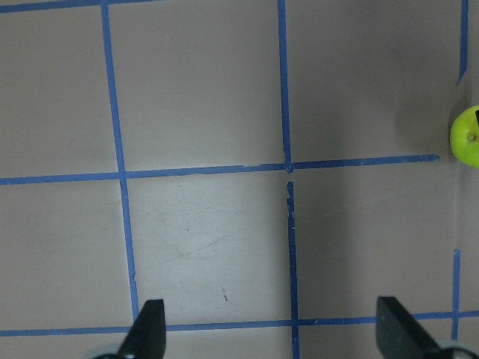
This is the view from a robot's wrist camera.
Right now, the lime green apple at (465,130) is 41.3 centimetres from the gripper tips.
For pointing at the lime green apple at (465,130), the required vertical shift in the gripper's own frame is up.
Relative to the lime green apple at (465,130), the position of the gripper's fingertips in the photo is lower.
